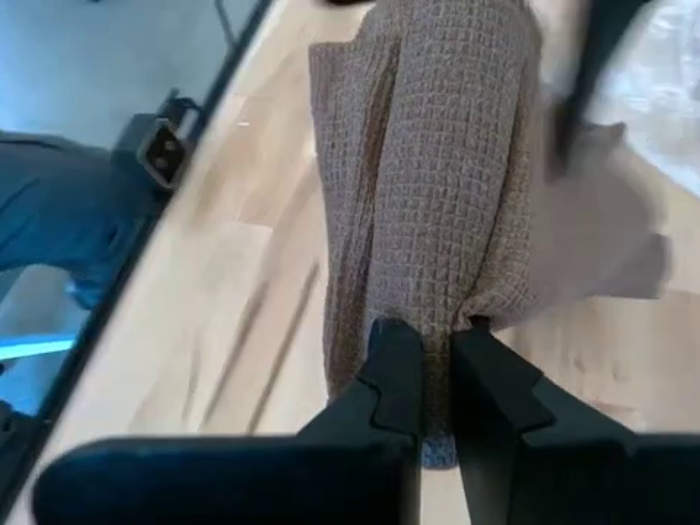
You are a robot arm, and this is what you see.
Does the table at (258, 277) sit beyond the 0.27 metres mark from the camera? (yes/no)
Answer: Yes.
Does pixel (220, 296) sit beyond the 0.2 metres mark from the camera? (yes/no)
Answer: Yes.
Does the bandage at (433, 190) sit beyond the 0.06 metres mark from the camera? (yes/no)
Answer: Yes.
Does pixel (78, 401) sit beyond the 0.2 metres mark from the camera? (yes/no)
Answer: Yes.
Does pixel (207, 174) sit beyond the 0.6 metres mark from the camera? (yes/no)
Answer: No.
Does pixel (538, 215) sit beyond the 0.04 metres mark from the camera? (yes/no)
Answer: Yes.
